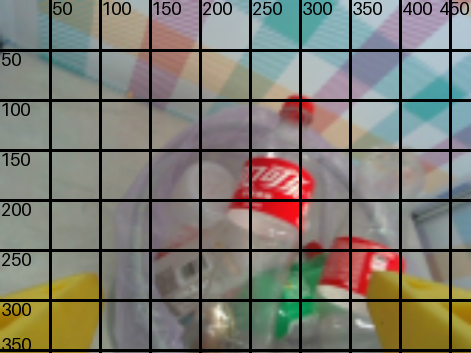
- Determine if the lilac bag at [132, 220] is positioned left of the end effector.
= Yes.
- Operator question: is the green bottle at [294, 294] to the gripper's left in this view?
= No.
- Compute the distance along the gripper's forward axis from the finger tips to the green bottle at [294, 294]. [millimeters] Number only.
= 119
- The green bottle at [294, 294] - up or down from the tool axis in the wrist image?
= down
